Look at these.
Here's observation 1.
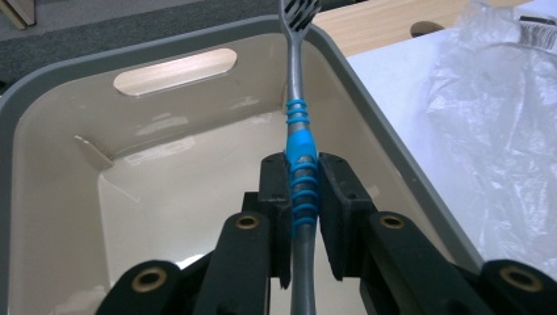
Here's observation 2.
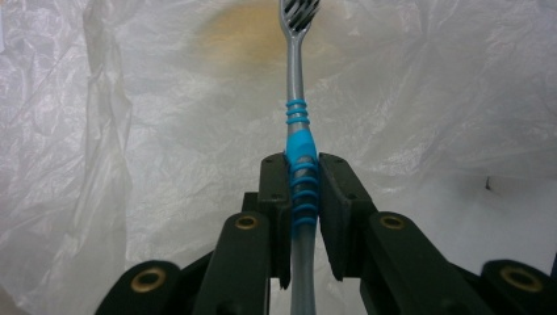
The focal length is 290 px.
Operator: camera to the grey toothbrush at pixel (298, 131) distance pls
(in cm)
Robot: 12.0
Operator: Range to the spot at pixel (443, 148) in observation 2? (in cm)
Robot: 20.3
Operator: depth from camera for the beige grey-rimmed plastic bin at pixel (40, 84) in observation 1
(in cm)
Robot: 15.9
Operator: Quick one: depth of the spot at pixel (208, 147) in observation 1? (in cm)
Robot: 23.5
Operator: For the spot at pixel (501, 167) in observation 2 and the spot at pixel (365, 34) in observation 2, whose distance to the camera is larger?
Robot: spot at pixel (365, 34) in observation 2
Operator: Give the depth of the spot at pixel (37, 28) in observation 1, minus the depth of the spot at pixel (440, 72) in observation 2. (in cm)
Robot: 107.3
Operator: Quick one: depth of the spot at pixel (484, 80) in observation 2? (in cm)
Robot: 22.9
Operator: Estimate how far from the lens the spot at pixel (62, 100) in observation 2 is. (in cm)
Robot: 22.7
